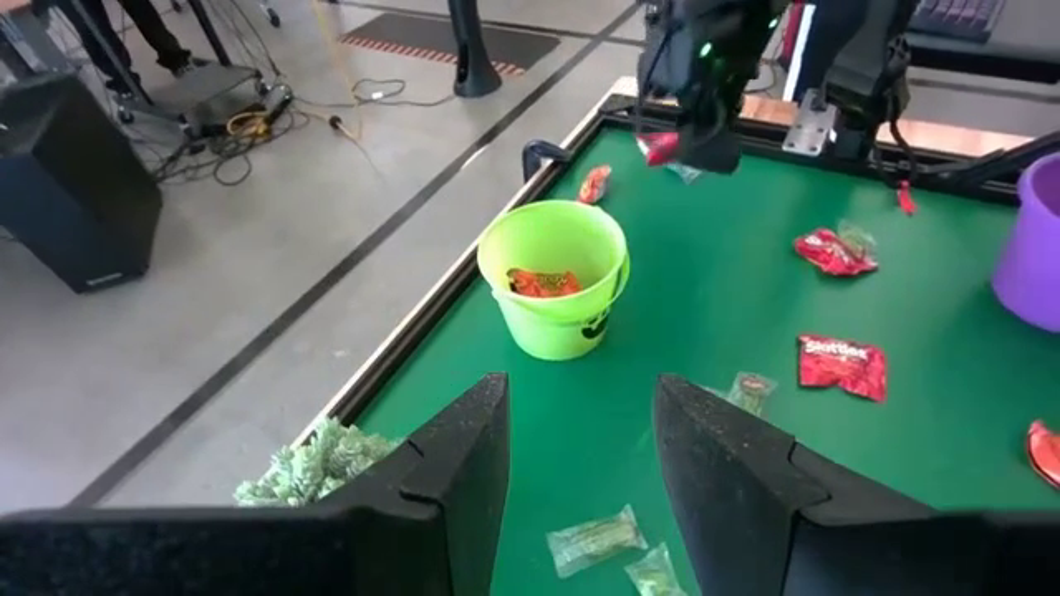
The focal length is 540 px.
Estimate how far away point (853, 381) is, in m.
0.52
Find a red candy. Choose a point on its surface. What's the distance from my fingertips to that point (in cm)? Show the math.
Where the fingertips would meet: pixel (584, 397), depth ≈ 11.0 cm
Red candy: pixel (840, 363), depth ≈ 53.1 cm
Forward = object depth − fingertip depth = 53.1 − 11.0 = 42.1 cm
Right of the fingertips ≈ 29.4 cm
Down from the fingertips ≈ 4.1 cm
Distance = √(forward² + right² + down²) = √(42.1² + 29.4² + 4.1²) = 51.5 cm
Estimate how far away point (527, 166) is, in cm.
83.8
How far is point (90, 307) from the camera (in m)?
1.99
